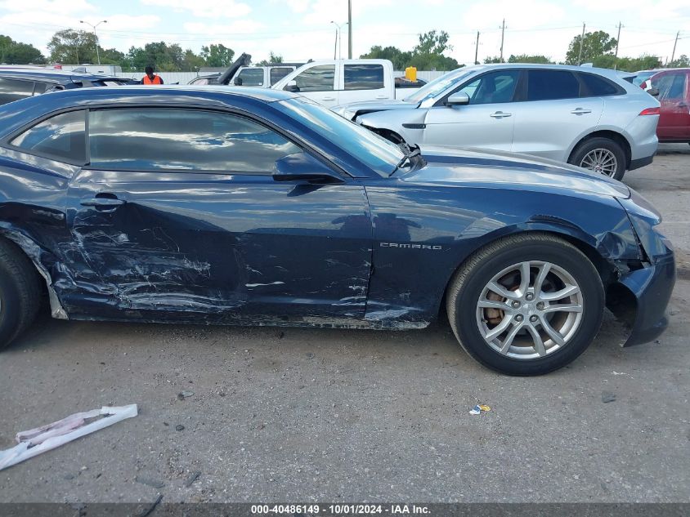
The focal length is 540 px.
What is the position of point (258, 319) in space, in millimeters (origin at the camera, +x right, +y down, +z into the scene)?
(-506, 360, 3197)

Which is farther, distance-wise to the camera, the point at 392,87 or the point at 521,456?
the point at 392,87

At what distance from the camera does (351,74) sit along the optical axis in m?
11.8

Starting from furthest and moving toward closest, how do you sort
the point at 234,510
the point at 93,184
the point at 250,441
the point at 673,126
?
the point at 673,126
the point at 93,184
the point at 250,441
the point at 234,510

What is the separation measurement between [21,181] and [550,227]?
9.69ft

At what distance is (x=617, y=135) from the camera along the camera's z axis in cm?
749

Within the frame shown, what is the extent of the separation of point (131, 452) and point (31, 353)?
132 cm

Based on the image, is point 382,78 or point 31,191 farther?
point 382,78

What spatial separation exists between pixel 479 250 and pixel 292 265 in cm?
102

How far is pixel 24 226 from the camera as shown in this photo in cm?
309

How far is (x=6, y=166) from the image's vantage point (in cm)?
313

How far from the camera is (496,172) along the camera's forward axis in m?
3.28

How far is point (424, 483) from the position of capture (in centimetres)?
229

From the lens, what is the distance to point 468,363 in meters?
3.24

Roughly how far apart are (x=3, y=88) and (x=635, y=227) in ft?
23.0

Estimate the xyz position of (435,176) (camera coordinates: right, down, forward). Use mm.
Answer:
(519, -469, 3127)

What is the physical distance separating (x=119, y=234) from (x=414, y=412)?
187 cm

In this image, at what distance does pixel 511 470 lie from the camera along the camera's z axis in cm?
236

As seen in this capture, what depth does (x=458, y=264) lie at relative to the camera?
296cm

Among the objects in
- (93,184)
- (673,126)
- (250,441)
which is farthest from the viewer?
(673,126)

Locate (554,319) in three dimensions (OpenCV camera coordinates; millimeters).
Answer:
(1196, 350, 3108)

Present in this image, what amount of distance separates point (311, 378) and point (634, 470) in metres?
1.63

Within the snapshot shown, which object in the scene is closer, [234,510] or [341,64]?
[234,510]
